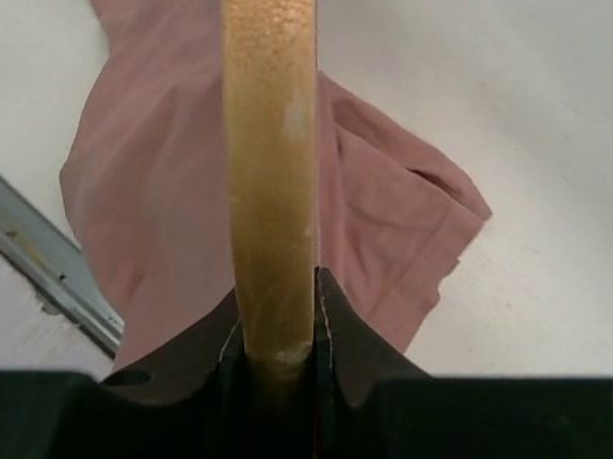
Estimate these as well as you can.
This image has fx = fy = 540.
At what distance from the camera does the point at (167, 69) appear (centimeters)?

Estimated at 35.4 centimeters.

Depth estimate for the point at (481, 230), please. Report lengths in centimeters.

Close to 40.8 centimeters.

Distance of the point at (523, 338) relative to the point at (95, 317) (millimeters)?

Somewhere around 324 millimeters.

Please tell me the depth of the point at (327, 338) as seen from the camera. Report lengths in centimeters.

Maybe 9.4 centimeters.

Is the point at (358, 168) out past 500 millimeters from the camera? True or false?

false

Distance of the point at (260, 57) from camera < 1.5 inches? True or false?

false

